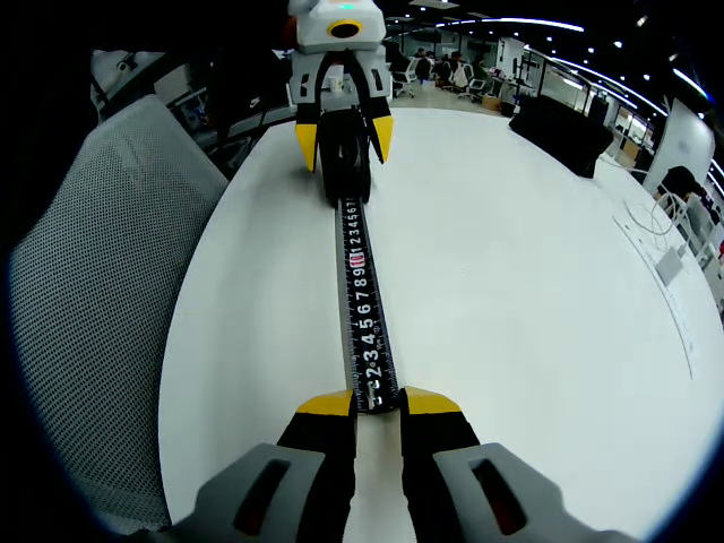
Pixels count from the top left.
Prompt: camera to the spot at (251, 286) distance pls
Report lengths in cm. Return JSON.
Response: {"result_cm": 17.3}

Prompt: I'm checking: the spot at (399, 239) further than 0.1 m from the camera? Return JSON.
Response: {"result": true}

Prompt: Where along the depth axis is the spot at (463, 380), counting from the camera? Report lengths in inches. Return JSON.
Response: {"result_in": 4.9}

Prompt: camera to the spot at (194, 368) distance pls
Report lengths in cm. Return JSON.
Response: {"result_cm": 13.1}

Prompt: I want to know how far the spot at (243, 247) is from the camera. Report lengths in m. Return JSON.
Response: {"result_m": 0.201}

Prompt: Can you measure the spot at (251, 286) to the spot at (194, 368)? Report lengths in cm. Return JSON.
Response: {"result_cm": 8.1}

